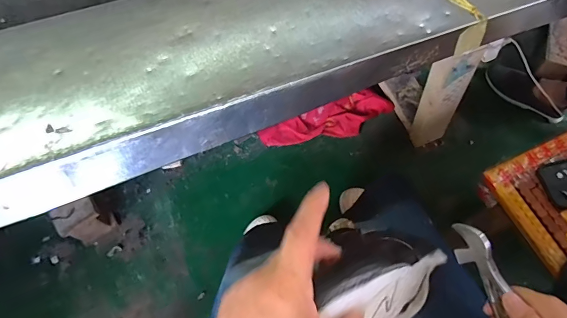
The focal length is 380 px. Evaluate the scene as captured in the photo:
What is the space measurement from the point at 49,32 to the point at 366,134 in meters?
0.869

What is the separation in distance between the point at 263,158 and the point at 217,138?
75.2 centimetres

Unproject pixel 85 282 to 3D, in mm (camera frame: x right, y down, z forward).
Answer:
(-500, 315, 1127)

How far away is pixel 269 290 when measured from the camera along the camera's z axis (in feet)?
0.837

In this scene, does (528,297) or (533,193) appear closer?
(528,297)

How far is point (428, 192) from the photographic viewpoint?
44.24 inches

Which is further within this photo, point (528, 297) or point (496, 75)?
point (496, 75)

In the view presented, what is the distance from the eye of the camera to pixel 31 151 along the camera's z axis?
46.9 cm

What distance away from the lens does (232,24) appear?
50.7 centimetres

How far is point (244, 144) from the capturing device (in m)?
1.252

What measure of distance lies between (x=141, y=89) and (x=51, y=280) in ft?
2.916

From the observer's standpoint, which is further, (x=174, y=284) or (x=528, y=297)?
(x=174, y=284)

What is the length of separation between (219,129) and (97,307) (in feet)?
2.773

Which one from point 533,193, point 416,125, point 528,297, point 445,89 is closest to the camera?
point 528,297

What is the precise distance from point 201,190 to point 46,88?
0.729 m

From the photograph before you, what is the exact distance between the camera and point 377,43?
46.0 centimetres

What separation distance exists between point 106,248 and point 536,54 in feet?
5.160

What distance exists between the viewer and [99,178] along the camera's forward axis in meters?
0.464

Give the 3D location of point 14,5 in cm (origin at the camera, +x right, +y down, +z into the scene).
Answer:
(-38.9, -23.1, 62.0)

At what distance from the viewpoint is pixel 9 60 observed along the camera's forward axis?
51.9 centimetres

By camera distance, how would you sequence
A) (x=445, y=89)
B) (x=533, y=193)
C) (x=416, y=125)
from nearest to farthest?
(x=533, y=193) → (x=445, y=89) → (x=416, y=125)

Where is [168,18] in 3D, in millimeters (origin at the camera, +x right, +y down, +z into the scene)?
(-147, -187, 521)

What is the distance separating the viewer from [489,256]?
41.3cm
